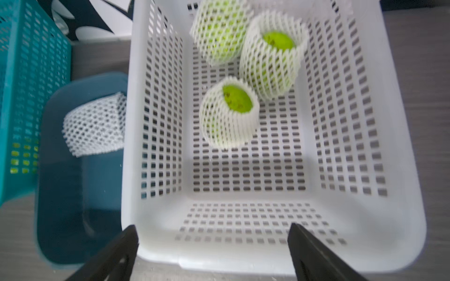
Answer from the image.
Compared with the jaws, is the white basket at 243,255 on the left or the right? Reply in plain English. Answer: I'm going with right.
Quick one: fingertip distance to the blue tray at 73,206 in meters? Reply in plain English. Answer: It's 0.283 m.
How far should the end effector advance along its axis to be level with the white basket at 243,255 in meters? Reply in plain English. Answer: Still 0.020 m.
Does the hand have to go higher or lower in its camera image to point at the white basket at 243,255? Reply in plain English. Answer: Down, in the camera frame.
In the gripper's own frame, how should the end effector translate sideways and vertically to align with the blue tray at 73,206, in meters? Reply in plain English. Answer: It's 0.232 m to the left and 0.112 m down.
